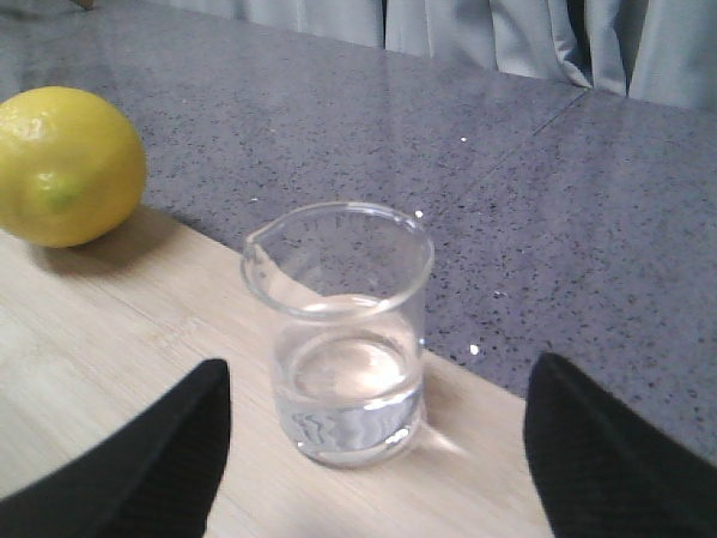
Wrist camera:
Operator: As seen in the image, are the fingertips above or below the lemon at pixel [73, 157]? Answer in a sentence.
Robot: In the image, the fingertips are below the lemon at pixel [73, 157].
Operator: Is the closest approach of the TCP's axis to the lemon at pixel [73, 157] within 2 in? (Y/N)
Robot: N
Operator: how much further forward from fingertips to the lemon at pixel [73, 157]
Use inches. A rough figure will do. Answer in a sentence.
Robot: Projected onto the approach axis, the distance from the fingertips to the lemon at pixel [73, 157] comes to 5 in.
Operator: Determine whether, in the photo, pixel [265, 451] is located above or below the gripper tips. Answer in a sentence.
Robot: In the photo, pixel [265, 451] is below the gripper tips.
